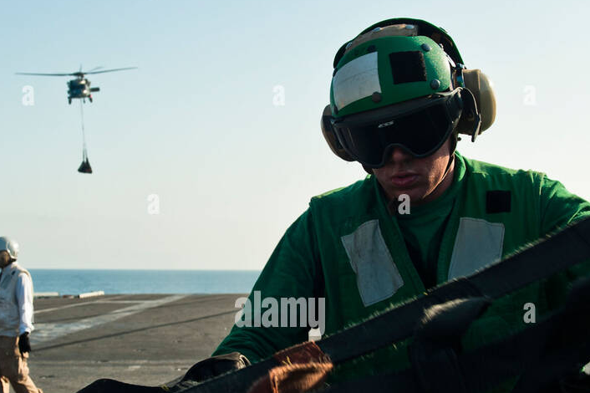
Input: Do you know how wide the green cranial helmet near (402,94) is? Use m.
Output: 0.258 metres
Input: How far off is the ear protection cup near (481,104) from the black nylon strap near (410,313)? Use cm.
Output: 72.0 centimetres
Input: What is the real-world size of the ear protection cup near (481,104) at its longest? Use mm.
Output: 117 millimetres
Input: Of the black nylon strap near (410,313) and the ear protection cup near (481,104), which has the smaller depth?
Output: the black nylon strap
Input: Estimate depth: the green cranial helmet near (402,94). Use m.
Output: 1.697 metres
